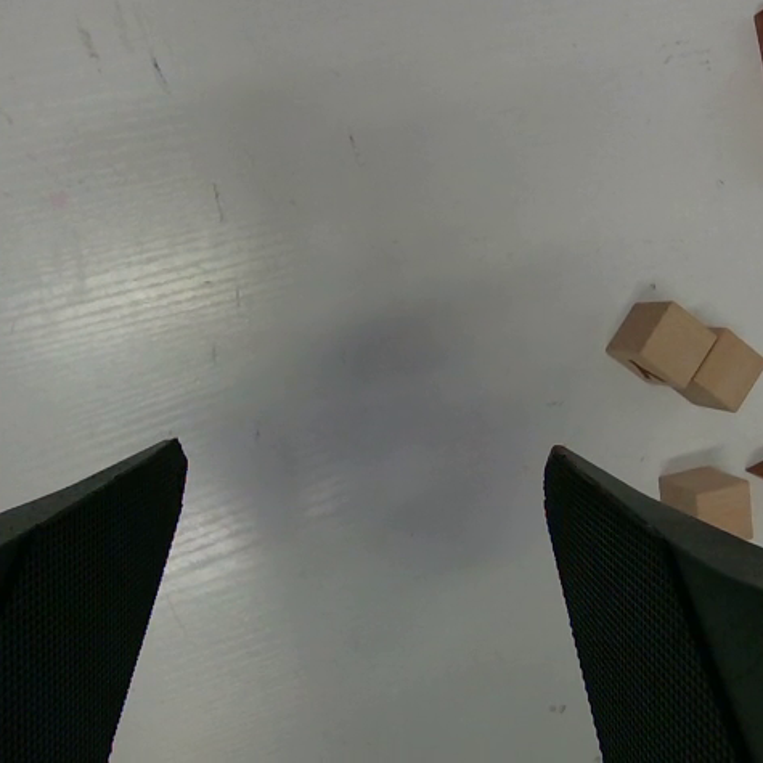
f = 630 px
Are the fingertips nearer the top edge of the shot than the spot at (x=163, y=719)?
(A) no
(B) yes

(B) yes

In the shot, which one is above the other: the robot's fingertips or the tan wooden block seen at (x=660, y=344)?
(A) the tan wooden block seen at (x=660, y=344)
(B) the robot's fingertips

(A) the tan wooden block seen at (x=660, y=344)

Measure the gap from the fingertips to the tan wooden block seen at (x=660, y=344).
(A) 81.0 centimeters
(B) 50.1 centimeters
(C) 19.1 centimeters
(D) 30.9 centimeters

(C) 19.1 centimeters

